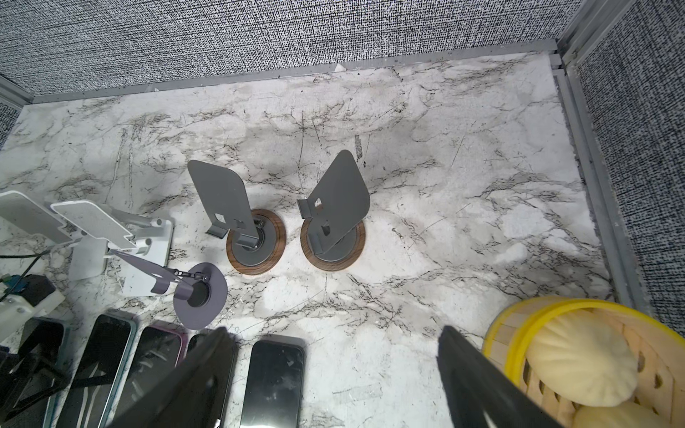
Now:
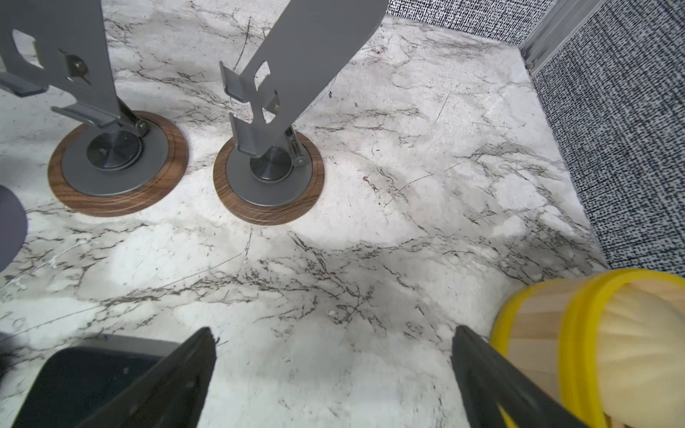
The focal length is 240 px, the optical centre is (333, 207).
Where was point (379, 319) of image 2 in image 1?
[406, 325]
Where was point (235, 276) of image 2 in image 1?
[322, 302]
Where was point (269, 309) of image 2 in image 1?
[342, 321]
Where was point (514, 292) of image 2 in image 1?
[509, 305]
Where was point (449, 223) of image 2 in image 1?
[458, 256]
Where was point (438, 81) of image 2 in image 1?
[454, 124]
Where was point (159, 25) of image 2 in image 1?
[251, 139]
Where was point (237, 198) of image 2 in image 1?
[316, 258]
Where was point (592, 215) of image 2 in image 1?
[629, 218]
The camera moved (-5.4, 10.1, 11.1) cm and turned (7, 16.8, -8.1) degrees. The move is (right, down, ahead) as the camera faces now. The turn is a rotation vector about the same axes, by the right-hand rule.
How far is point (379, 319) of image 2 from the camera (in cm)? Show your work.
Match in image 1: (406, 325)
Lens distortion: small, but non-square pixels can throw off triangulation
Estimated depth ≈ 17.9 cm
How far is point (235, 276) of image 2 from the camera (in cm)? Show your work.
Match in image 1: (322, 302)
Lens distortion: small, but non-square pixels can throw off triangulation
Estimated depth ≈ 17.6 cm
